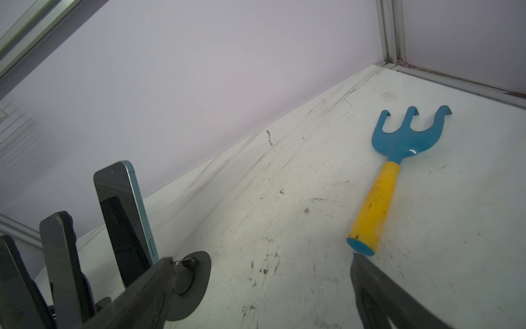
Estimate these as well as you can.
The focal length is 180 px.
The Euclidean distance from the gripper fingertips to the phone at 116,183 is 7.9 inches.
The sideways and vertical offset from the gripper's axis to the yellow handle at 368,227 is 4.0 inches to the right and 1.7 inches down.
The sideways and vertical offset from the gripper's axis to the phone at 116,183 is 6.5 inches to the left and 1.1 inches down.
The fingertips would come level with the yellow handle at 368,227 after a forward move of 2.7 inches.
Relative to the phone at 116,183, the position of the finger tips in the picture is lower.
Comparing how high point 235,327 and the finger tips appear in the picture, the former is lower.
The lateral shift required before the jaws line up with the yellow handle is 4.0 inches to the right.
